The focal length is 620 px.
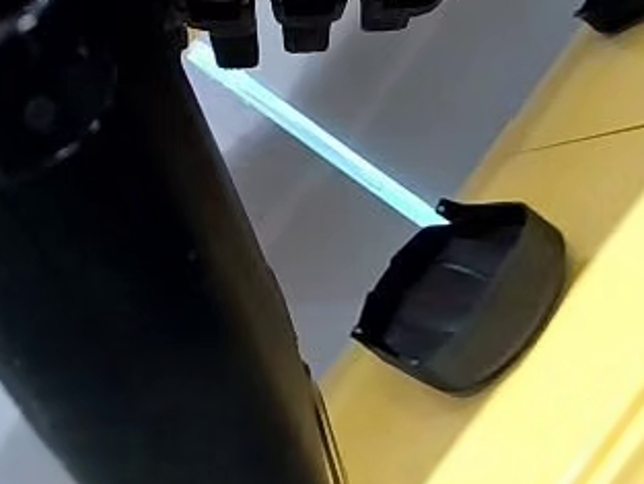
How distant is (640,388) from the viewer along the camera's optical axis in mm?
258

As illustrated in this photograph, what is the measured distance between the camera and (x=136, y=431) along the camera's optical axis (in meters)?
0.062

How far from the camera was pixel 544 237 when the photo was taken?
14.44 inches

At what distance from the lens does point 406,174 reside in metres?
0.981

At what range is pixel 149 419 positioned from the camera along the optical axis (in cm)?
6.1

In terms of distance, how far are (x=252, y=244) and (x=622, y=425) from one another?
235 mm

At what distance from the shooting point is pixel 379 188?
981 mm

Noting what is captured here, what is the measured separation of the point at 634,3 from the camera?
53.6cm

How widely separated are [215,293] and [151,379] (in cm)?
1.1

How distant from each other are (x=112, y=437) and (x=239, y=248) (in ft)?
0.078

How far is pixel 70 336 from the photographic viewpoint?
0.054m

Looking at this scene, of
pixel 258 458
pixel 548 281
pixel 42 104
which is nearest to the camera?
pixel 42 104

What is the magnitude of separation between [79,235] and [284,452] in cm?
3.5

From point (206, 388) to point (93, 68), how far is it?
32mm

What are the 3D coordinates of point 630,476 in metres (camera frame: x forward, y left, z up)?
(0.245, -0.111, -0.085)

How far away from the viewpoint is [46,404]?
5.9cm

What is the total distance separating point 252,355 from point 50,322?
0.020 metres

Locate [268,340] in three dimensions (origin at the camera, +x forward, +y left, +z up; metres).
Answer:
(0.063, 0.006, -0.010)

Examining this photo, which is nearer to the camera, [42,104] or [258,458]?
[42,104]

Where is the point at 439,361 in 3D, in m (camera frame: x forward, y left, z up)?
(0.361, -0.064, -0.066)

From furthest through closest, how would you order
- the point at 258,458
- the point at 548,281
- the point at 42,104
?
the point at 548,281
the point at 258,458
the point at 42,104

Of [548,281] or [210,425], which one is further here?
[548,281]
